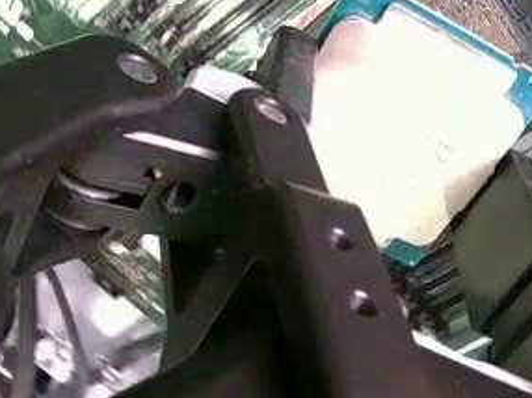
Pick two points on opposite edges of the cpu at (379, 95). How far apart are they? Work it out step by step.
True size ≈ 4.3 cm
Opposite edges: (319, 48), (486, 179)
Apparent size = √((486 - 319)² + (179 - 48)²) = 212 px
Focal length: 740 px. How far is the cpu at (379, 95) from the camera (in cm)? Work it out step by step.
Distance from the camera = focal length × true size / apparent size = 740 × 4.3 / 212 = 15.0 cm
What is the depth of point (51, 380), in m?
0.30
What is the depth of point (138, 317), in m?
0.30
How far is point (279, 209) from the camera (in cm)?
8.8
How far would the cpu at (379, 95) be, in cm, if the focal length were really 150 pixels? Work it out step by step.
Distance from the camera = focal length × true size / apparent size = 150 × 4.3 / 212 = 3.0 cm
